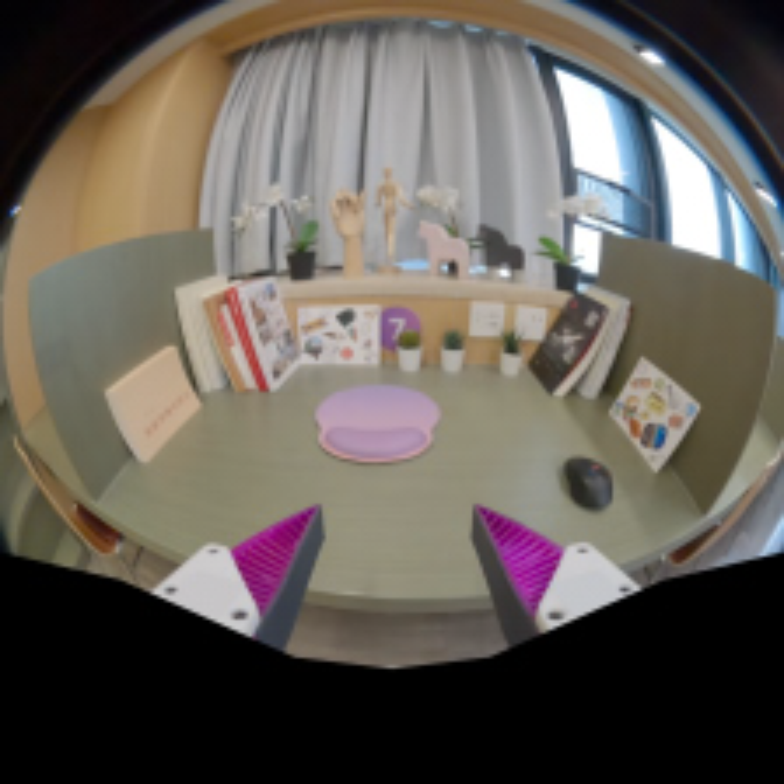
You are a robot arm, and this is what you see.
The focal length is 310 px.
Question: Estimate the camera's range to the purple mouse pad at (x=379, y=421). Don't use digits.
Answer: Fifty-four centimetres

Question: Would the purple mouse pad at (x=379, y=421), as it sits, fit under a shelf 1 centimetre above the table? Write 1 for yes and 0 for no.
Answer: 0

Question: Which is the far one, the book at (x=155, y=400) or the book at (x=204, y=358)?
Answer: The book at (x=204, y=358)

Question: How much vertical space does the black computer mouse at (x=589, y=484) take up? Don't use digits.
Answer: Four centimetres

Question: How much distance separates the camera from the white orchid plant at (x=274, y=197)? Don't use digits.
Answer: Sixty-one centimetres

